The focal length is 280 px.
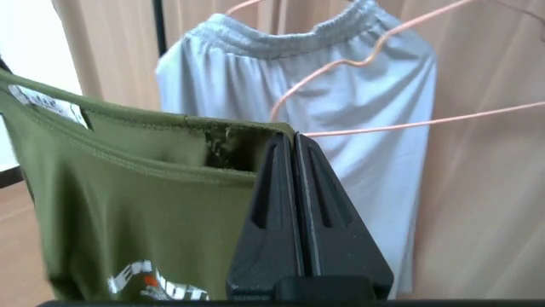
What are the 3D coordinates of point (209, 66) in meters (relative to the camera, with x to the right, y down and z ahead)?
(-0.073, -0.103, 0.322)

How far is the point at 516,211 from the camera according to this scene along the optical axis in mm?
545

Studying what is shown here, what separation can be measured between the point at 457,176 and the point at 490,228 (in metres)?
0.134

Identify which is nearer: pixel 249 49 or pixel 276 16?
pixel 249 49

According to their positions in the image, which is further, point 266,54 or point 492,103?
point 492,103

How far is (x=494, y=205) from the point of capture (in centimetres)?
56.2

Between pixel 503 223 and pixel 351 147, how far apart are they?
37.9 cm

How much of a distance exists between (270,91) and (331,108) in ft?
0.359

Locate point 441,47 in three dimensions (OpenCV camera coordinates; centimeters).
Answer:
(30.1, -19.1, 49.1)

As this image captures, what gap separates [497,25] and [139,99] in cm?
104.3

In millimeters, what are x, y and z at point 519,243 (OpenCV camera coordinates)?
(505, 181, 565)

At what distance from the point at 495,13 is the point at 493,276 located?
1.811ft

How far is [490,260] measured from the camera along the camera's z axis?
613 millimetres

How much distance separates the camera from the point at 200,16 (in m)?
0.728

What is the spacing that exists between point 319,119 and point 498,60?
32.0 cm

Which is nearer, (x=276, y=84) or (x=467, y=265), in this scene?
(x=276, y=84)

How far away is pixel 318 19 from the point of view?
22.75 inches

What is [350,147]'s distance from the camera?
1.594 ft

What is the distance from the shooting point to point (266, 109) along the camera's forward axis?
38.4 centimetres

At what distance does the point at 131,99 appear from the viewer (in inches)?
41.49

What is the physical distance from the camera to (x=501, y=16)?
0.434 metres
